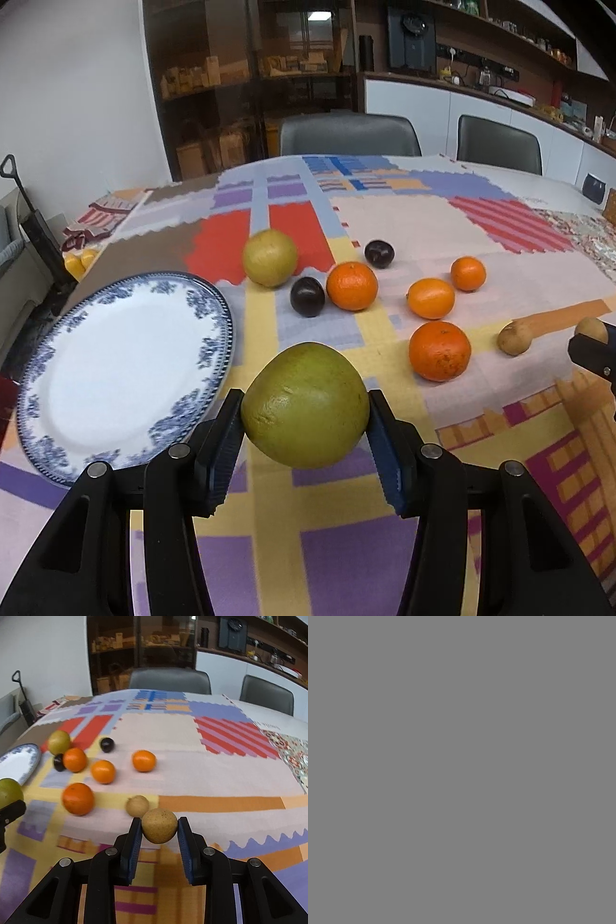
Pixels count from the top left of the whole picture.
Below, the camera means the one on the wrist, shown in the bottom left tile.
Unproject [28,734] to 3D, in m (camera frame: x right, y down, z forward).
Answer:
(-0.409, -0.124, 0.380)

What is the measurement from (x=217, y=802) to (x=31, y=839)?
0.25 meters

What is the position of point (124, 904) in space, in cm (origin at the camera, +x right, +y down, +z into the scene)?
(-2.8, 11.9, 10.1)

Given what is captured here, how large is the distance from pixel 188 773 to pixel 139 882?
0.16 m

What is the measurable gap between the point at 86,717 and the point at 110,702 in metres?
0.13

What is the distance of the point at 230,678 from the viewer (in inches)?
35.64

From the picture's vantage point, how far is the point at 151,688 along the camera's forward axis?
62.9cm

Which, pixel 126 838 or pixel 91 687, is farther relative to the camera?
pixel 91 687

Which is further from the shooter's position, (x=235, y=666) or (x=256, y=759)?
(x=235, y=666)

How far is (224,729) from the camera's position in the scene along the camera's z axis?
339 mm

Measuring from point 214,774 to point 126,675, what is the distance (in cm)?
126.7

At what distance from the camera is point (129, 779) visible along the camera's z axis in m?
0.22

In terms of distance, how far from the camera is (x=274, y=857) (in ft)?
0.39

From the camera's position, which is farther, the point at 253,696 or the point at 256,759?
the point at 253,696

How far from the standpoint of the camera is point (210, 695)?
0.59 meters

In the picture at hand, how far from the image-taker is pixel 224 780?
0.706 ft

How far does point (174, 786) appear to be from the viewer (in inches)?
8.20

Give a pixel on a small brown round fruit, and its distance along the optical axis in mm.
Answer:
(159, 826), 98 mm
